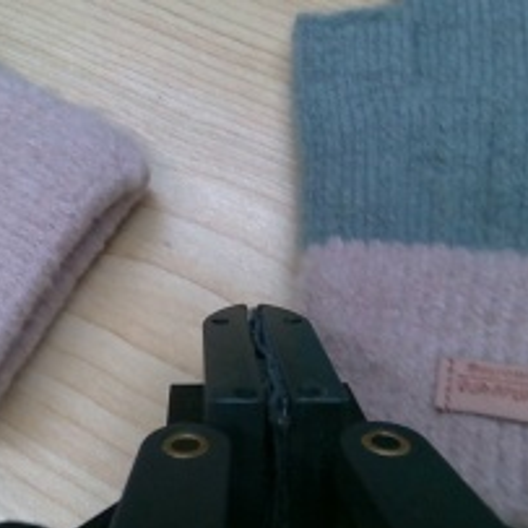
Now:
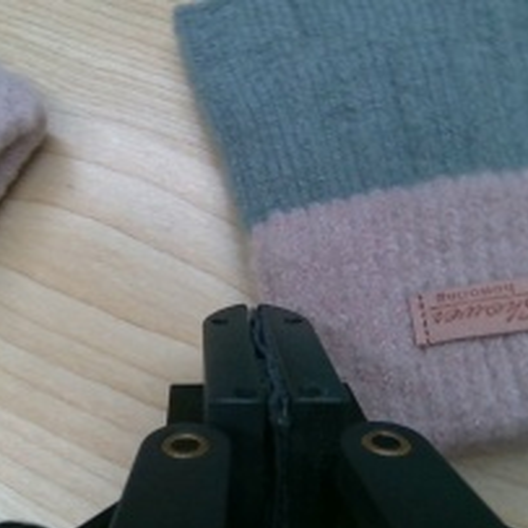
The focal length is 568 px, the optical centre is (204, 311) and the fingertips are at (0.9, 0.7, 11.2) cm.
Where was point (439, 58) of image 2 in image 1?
out of view
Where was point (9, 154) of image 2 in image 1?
[111, 211]
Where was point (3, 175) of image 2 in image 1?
[104, 232]
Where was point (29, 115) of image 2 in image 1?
[136, 174]
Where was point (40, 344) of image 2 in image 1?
[133, 410]
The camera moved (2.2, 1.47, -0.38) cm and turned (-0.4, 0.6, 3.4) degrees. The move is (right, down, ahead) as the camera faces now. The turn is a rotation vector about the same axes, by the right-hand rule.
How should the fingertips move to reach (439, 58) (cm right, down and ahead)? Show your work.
In image 1: out of view, so can't triangulate
Estimated depth ~ 13.5 cm
Right of the camera = (x - centre x) * depth / focal length = (439 - 204) * 13.5 / 568 = 5.6 cm
Down from the camera = (y - centre y) * depth / focal length = (58 - 311) * 13.5 / 568 = -6.0 cm
Offset = (right, down, depth) - fingertips = (5.6, -6.0, 13.5) - (0.9, 0.7, 11.2) = (4.7, -6.7, 2.3) cm
Between the fingers? no
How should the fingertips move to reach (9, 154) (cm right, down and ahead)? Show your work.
In image 1: (111, 211)
Lens distortion: small
Without the rotation = (111, 211) rotated by (0.4, -0.6, -3.4) degrees = (99, 213)
Disparity in x = 99 - 9 = 90 px
Pixels from centre = 99 - 204 = -105 px
Depth = (focal length * move right - pixels from centre * move ahead) / disparity = (568 * 2.2 - (-105) * (-0.38)) / 90 = (1249.6 - 39.9) / 90 = 1209.7 / 90 = 13.4 cm
Right of the camera = (x - centre x) * depth / focal length = (9 - 204) * 13.4 / 568 = -4.6 cm
Down from the camera = (y - centre y) * depth / focal length = (154 - 311) * 13.4 / 568 = -3.7 cm
Offset = (right, down, depth) - fingertips = (-4.6, -3.7, 13.4) - (0.9, 0.7, 11.2) = (-5.5, -4.4, 2.2) cm
Between the fingers? no
